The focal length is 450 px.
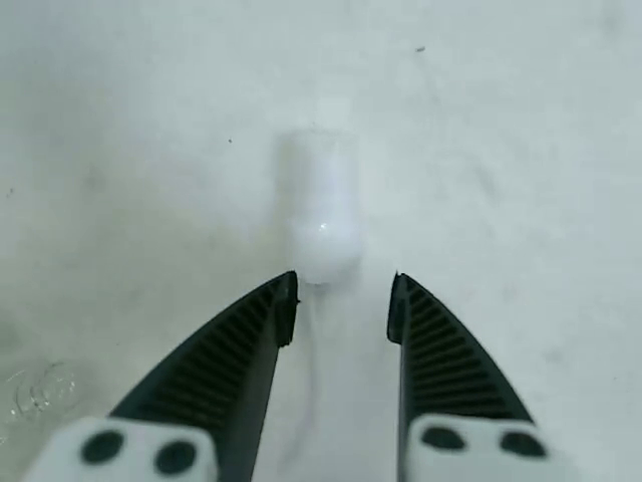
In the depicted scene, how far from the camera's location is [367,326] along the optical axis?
168 mm

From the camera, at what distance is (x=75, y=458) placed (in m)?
0.07

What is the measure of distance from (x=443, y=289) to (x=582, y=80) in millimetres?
77

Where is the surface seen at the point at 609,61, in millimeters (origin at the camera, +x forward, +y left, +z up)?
(131, -81, 52)

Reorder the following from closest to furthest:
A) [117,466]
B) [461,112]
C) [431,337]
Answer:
[117,466]
[431,337]
[461,112]

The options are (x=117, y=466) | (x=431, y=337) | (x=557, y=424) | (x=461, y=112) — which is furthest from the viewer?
(x=557, y=424)

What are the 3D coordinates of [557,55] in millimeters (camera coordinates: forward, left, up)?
(131, -66, 54)

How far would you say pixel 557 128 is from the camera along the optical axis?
138 mm

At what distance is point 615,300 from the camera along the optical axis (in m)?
0.16

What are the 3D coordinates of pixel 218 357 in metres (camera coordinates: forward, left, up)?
(0.100, 0.025, -0.026)

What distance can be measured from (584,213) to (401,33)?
3.20 inches

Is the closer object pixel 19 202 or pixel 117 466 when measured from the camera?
pixel 117 466

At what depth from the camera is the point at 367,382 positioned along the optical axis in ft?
0.58

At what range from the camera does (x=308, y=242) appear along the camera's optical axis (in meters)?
0.16

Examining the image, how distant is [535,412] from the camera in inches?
6.93

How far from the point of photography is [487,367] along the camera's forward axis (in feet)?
0.31

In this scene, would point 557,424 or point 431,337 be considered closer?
point 431,337

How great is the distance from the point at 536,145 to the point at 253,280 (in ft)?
0.34

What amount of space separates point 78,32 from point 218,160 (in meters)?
0.06

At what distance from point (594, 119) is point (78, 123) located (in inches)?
6.40

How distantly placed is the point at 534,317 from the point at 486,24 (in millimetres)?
99

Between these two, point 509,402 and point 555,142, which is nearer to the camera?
point 509,402

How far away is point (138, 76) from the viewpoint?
0.14 m
